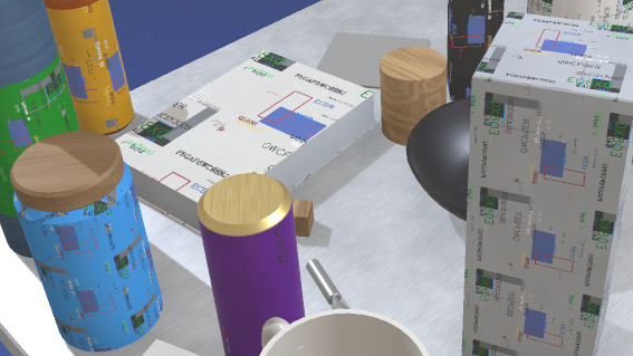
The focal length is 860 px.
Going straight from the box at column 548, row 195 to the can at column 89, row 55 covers 0.44 m.
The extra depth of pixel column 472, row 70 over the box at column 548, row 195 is 0.33 m.
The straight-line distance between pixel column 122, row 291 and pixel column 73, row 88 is 0.27 m.
